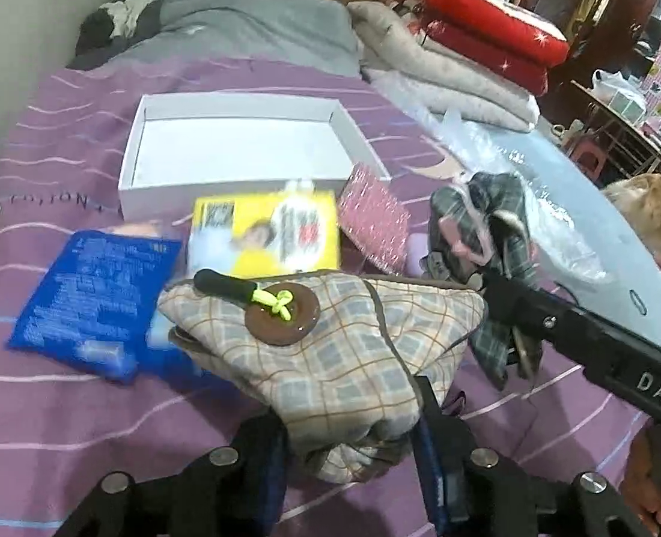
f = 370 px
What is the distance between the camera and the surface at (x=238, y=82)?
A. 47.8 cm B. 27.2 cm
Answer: A. 47.8 cm
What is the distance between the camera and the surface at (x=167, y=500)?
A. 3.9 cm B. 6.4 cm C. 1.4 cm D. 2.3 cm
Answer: B. 6.4 cm
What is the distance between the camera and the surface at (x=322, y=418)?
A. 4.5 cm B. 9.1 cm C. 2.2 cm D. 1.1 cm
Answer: B. 9.1 cm
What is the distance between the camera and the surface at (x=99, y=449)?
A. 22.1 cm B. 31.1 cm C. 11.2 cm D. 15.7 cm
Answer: D. 15.7 cm
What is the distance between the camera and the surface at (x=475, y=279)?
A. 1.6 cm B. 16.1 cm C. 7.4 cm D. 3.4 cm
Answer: B. 16.1 cm
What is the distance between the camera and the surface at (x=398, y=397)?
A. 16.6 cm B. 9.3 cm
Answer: B. 9.3 cm
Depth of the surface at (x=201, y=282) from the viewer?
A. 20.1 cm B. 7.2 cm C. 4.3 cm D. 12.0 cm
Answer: D. 12.0 cm
